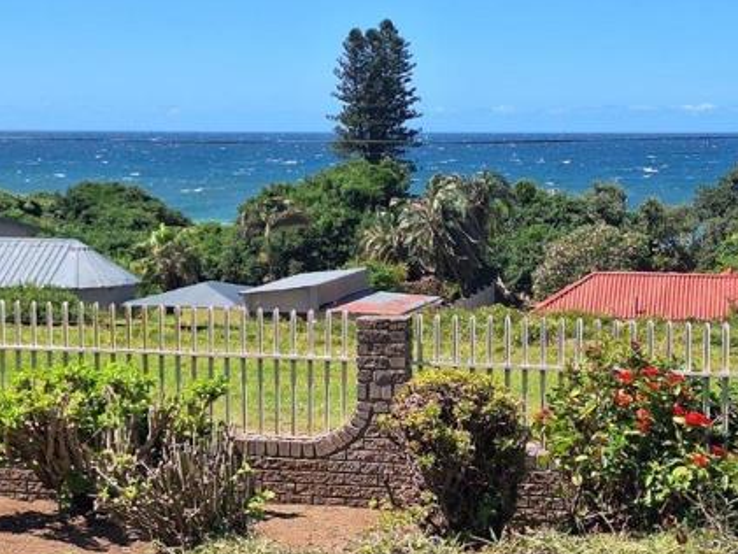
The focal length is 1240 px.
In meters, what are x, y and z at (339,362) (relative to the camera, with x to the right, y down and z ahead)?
(-0.20, 0.58, 8.45)

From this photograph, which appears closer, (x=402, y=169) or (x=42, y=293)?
(x=42, y=293)

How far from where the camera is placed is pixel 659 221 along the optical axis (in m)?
58.3

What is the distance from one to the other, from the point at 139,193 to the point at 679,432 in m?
69.8

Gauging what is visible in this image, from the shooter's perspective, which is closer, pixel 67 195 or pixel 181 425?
pixel 181 425

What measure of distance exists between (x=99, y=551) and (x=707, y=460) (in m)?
3.57

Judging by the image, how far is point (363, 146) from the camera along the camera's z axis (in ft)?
247

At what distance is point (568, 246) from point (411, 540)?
4189cm

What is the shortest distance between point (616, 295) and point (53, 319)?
2595 centimetres

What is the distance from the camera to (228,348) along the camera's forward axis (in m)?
8.68

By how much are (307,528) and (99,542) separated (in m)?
1.27

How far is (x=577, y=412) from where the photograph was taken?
7190mm

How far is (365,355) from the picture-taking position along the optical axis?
8104 mm

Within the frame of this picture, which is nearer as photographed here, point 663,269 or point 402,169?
point 663,269

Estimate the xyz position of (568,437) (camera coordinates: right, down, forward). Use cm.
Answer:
(116, 93, 718)

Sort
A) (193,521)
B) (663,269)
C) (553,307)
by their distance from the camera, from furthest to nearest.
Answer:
1. (663,269)
2. (553,307)
3. (193,521)

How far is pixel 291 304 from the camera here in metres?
34.9

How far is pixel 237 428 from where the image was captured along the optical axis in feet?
28.6

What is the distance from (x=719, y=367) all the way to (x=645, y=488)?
1.16 metres

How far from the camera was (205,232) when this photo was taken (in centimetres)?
6131

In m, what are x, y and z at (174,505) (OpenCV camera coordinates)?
(-1.09, 1.28, 7.04)

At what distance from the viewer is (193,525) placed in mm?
7073

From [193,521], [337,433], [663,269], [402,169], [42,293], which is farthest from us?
[402,169]
